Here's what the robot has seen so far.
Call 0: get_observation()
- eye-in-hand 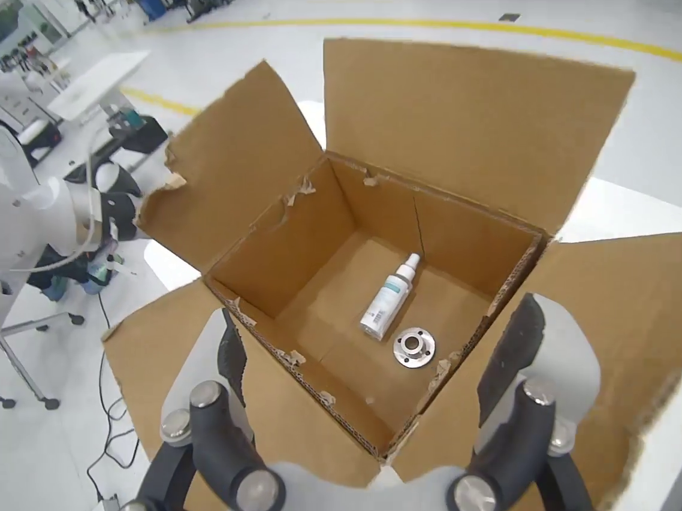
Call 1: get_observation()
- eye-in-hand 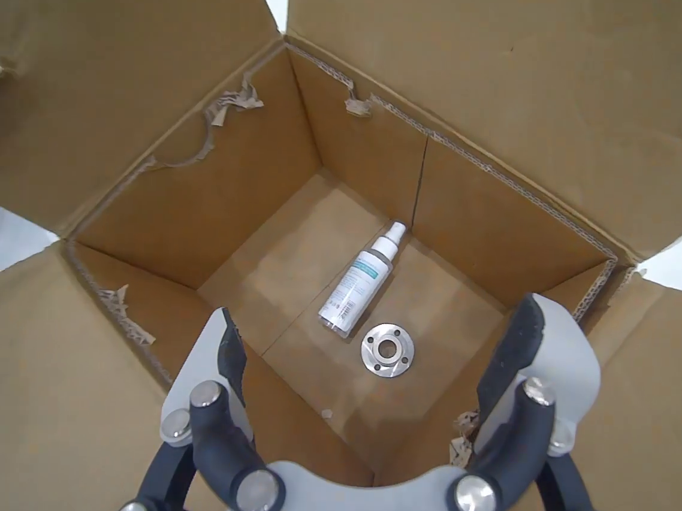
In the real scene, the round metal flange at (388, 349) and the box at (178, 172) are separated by 24.8 cm, point to point.
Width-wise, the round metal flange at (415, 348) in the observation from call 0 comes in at 5.8 cm.
